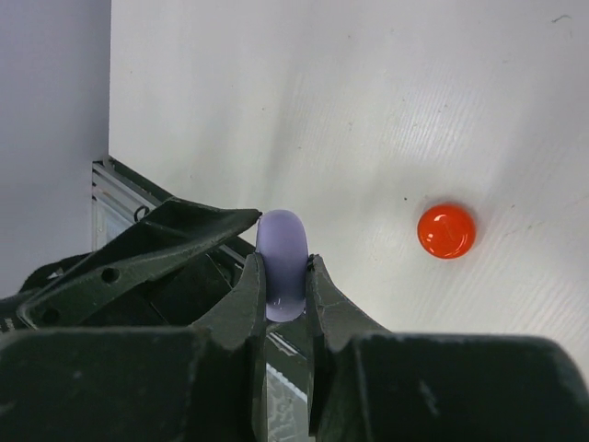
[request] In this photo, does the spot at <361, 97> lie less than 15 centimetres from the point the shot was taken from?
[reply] nope
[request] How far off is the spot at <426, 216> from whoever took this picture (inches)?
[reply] approximately 12.6 inches
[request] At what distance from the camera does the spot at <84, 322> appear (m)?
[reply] approximately 0.189 metres
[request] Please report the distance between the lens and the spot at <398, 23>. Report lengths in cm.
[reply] approximately 31.5 centimetres
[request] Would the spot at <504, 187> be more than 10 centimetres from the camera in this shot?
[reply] yep
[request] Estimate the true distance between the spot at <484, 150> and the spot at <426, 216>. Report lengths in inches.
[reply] approximately 2.8 inches
